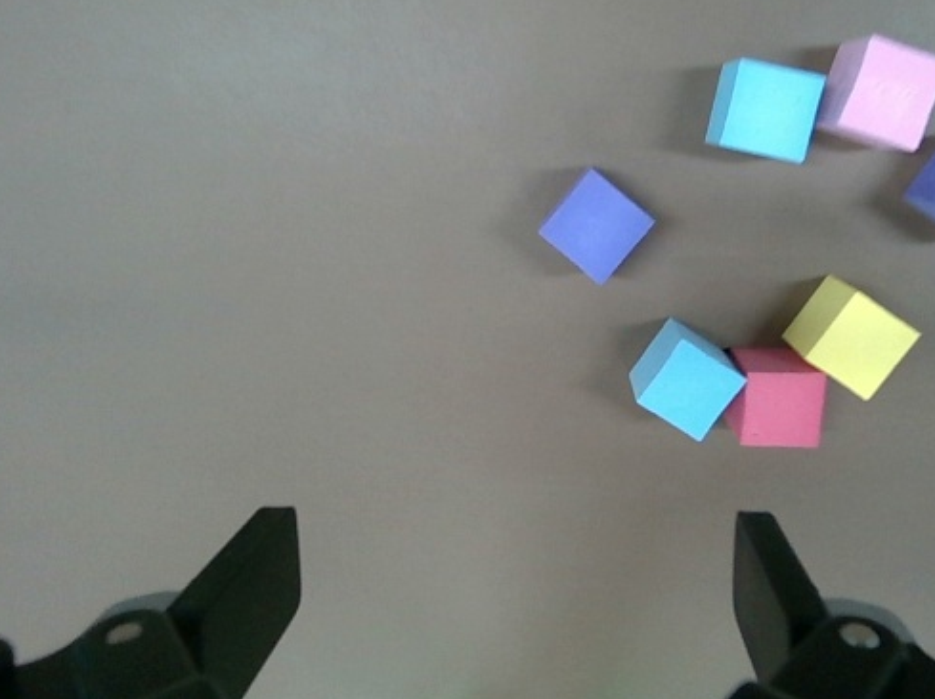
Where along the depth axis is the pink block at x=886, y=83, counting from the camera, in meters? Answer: 0.51 m
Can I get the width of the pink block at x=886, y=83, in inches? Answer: 3 in
